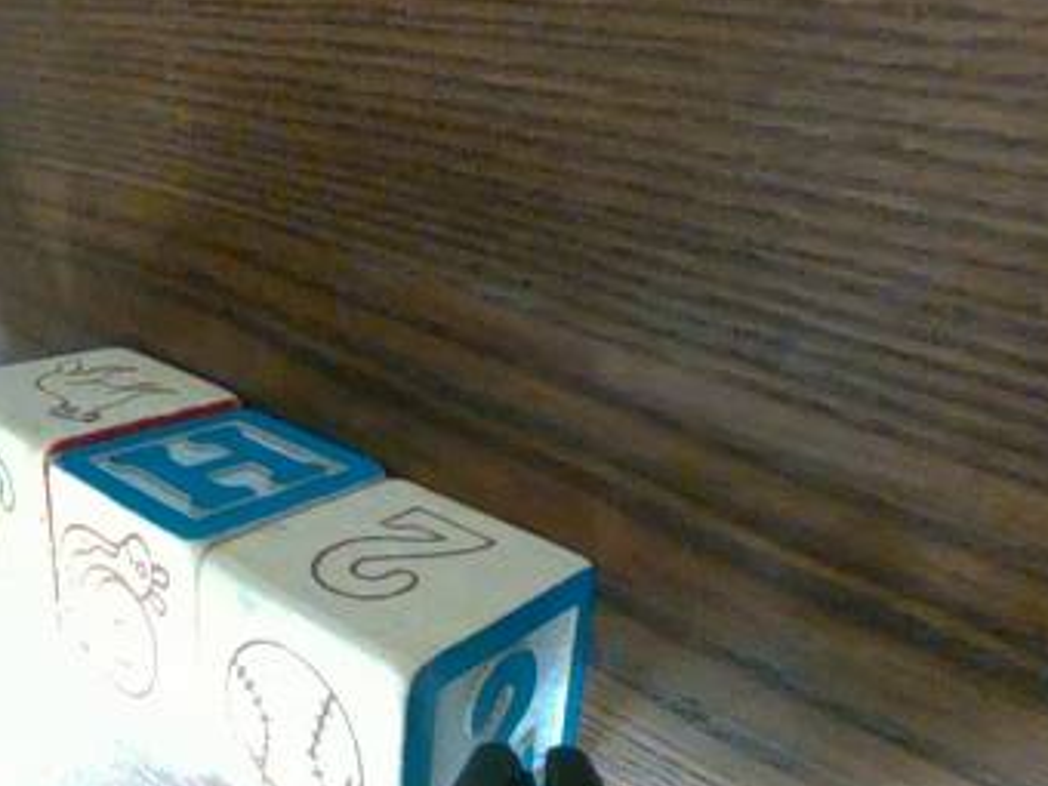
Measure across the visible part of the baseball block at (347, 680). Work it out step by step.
Physical size ~ 4.2 cm
Endpoints: (227, 778), (532, 533)
Size in pixels = sqrt((532 - 227)**2 + (778 - 533)**2) = 391 px
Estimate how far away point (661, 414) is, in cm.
10.1
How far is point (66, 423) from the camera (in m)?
0.13
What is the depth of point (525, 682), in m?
0.10
